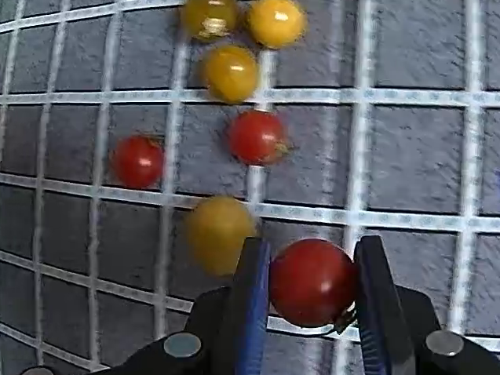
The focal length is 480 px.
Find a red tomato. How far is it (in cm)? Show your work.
Position in the image: (314, 281)
Endpoints: (281, 252), (342, 313)
Apparent size = sqrt((342 - 281)^2 + (313 - 252)^2) = 86 px
True size: about 2.1 cm
Depth = focal length * true size / apparent size = 480 * 2.1 / 86 = 11.7 cm
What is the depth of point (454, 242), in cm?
15.6
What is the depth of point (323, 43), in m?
0.178
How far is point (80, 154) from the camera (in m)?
0.206
